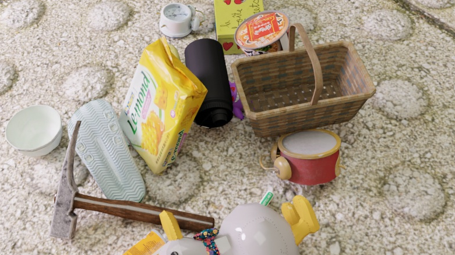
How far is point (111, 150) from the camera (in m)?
1.038
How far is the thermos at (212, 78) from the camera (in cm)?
111.9
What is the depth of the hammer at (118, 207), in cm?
99.3
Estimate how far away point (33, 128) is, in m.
1.089
